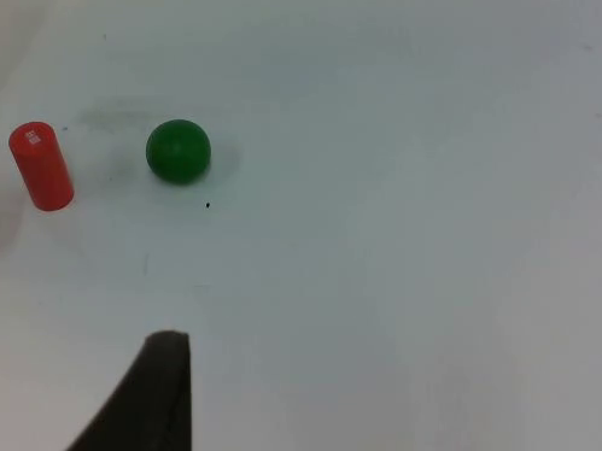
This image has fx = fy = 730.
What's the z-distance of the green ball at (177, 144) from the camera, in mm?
491 millimetres
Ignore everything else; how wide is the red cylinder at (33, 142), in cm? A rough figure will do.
3 centimetres
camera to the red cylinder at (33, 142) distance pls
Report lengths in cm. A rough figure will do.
46 centimetres
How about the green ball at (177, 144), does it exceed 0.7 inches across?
yes
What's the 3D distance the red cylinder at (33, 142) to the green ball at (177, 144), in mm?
94 millimetres
